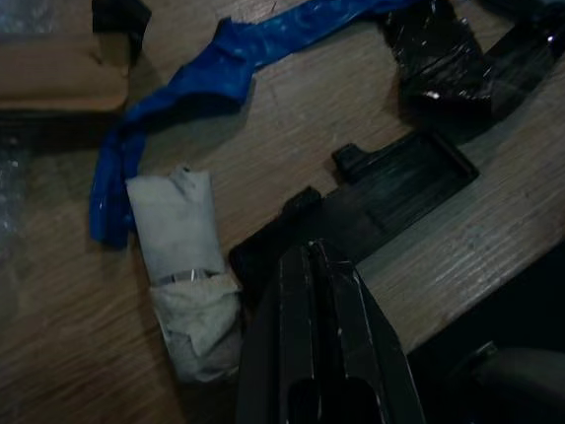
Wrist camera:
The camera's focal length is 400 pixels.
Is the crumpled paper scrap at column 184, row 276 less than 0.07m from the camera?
No

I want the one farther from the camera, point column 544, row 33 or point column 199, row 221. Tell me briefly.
Point column 544, row 33 is deeper.

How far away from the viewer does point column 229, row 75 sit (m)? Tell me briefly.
Roughly 0.148m from the viewpoint.

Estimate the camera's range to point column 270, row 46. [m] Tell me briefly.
0.158m from the camera.

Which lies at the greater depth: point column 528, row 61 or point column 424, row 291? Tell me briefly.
That would be point column 528, row 61.

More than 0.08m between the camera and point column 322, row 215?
Yes

